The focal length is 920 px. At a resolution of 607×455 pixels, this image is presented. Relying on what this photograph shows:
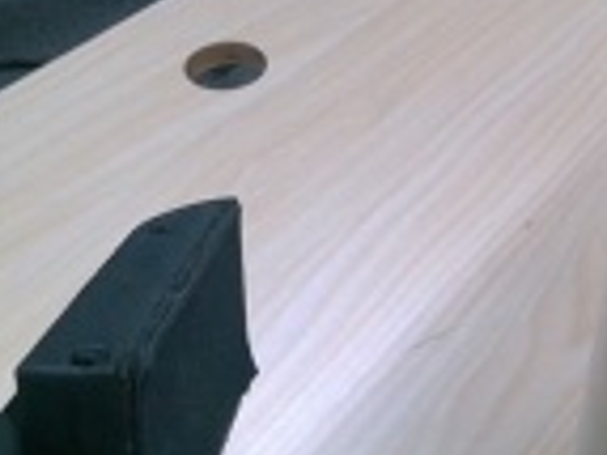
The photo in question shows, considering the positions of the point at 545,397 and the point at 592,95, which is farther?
the point at 592,95

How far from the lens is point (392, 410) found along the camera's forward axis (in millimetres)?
395

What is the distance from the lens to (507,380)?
401 millimetres

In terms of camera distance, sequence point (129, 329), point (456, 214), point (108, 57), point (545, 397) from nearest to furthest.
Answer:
point (129, 329) < point (545, 397) < point (456, 214) < point (108, 57)

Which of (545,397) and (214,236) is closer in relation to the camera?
(214,236)

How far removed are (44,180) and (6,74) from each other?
120.0 cm

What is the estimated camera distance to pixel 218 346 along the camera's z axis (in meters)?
0.096

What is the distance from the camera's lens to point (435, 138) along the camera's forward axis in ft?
1.698

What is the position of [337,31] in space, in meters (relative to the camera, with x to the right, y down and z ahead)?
(0.023, -0.125, 0.592)

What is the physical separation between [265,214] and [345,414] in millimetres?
128

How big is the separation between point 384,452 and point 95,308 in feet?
1.031

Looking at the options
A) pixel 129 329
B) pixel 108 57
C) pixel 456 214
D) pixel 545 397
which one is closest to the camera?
pixel 129 329

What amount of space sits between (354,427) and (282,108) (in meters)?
0.218

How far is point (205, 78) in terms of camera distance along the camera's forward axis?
0.566 meters

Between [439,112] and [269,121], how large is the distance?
3.85 inches

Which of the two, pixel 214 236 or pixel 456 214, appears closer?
pixel 214 236

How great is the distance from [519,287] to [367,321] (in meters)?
0.077

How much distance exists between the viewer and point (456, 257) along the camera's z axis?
454 millimetres

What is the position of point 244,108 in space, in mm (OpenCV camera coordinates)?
(-33, -69, 544)

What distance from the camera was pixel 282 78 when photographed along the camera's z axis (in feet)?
1.842

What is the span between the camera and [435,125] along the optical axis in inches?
20.60

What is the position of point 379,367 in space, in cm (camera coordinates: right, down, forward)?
(3.5, 6.2, 41.1)

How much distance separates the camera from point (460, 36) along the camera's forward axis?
0.584 m
